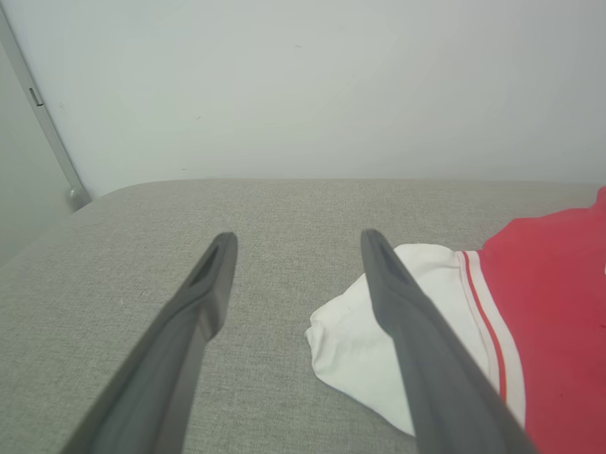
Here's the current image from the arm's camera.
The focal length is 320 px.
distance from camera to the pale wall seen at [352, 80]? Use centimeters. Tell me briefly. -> The range from the camera to the pale wall seen at [352, 80] is 54.3 centimeters.
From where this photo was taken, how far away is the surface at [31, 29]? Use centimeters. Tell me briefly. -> The distance from the camera to the surface at [31, 29] is 57.4 centimeters.
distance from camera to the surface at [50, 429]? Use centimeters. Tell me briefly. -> The surface at [50, 429] lies at roughly 18.7 centimeters from the camera.
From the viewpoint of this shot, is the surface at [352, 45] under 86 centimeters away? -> Yes.
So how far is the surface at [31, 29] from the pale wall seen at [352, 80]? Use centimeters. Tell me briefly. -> Going straight from the surface at [31, 29] to the pale wall seen at [352, 80] covers 62.5 centimeters.
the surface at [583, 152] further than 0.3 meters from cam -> Yes.
